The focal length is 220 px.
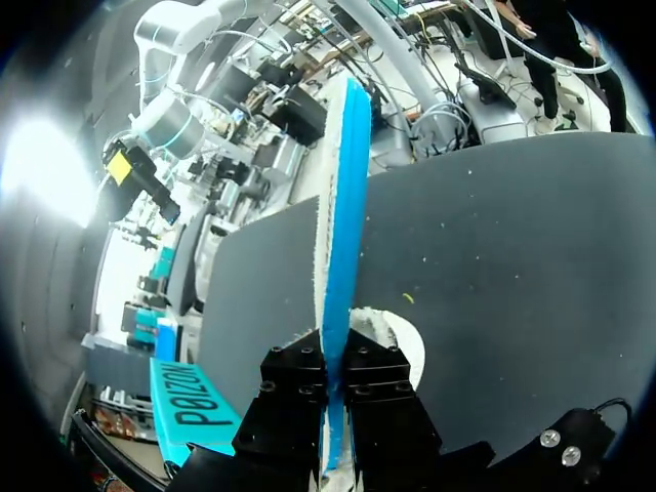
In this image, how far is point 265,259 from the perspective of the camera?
14.86 inches

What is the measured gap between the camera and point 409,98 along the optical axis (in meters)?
1.27

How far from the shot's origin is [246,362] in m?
0.32

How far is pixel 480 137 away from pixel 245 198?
2.84 m

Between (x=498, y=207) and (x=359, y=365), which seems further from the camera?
(x=498, y=207)

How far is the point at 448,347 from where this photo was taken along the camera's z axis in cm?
14.4

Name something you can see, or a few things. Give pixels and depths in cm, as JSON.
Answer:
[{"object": "insole", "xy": [342, 204], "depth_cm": 6.6}]

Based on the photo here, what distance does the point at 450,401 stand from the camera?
0.12 meters

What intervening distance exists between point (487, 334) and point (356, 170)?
6.06 inches

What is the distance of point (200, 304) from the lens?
1063 mm

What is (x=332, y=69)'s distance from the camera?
2.62m

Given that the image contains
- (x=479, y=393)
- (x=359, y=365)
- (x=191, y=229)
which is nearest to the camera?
(x=359, y=365)

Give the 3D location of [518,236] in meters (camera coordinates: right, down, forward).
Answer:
(0.150, -0.013, 0.130)

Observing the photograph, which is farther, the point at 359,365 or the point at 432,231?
the point at 432,231

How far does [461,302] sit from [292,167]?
1.98m

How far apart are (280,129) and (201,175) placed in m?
2.07

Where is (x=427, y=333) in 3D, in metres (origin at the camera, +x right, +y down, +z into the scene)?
(0.078, 0.067, 0.160)

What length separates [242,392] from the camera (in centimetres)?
30.5
